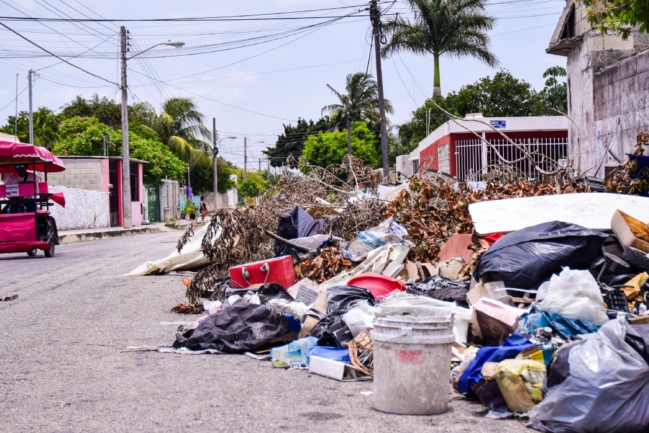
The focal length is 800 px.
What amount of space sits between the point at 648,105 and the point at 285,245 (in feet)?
20.8

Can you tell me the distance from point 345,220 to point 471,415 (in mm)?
5735

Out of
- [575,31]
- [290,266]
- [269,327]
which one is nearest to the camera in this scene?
[269,327]

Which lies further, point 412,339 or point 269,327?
point 269,327

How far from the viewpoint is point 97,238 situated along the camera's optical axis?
94.0 feet

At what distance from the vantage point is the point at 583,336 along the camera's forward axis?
4.34 m

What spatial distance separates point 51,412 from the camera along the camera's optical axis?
458 cm

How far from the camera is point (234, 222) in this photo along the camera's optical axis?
10.4 meters

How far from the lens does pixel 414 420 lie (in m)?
4.30

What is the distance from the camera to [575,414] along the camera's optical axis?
3.91 meters

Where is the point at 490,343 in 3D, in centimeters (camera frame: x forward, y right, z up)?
(558, 117, -89)

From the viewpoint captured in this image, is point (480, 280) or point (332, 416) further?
point (480, 280)

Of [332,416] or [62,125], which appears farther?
[62,125]

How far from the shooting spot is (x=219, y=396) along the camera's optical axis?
4.89 meters

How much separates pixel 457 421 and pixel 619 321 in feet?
3.32

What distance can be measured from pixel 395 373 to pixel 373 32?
2334 cm

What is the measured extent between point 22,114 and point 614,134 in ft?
174

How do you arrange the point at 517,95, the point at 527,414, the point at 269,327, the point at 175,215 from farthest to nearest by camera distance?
the point at 175,215
the point at 517,95
the point at 269,327
the point at 527,414

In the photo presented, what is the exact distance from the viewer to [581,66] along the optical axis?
15532 millimetres

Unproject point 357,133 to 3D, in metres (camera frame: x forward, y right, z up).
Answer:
(52.33, 2.17, 5.42)

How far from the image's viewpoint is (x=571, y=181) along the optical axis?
9.09 metres

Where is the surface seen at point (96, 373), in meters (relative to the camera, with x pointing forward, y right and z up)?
(5.64, -1.57, -1.09)

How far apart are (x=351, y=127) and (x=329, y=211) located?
40298 mm
